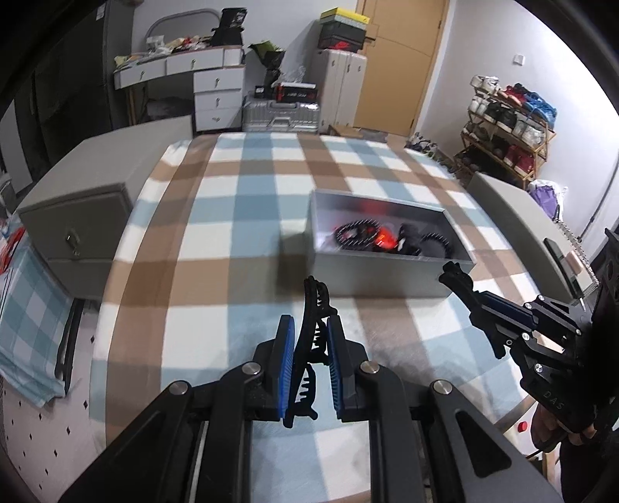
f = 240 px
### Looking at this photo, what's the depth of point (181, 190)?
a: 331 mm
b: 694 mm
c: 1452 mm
a

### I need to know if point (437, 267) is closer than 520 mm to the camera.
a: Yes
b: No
a

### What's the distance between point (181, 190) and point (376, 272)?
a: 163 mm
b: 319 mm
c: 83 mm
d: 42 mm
b

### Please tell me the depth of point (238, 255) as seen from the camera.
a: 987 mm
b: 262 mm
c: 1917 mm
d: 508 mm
b

